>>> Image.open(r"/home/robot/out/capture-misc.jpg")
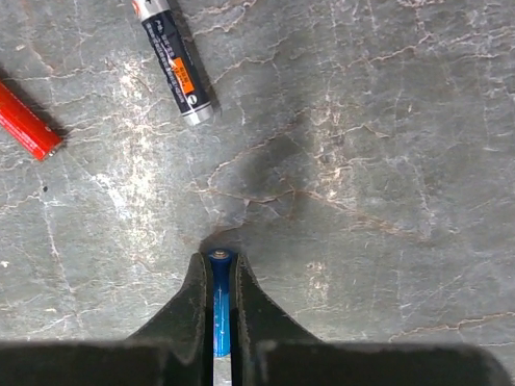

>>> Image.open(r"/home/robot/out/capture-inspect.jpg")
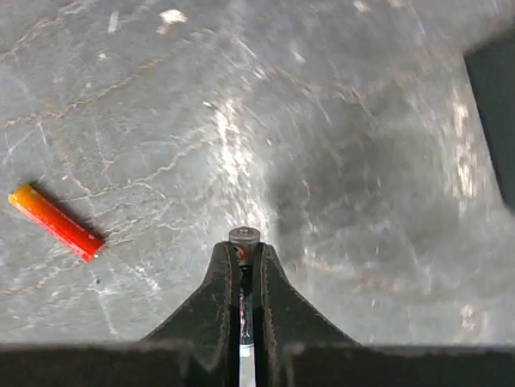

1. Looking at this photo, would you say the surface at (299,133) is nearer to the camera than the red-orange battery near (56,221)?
yes
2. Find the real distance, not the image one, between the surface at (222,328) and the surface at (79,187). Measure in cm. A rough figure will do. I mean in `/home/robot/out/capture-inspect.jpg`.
~13 centimeters
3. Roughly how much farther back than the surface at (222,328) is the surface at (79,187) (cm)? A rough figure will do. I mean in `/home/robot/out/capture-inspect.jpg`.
~11 centimeters
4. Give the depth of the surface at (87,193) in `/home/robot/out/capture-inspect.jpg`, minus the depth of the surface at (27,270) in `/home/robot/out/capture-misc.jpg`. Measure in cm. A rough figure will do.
4 centimeters
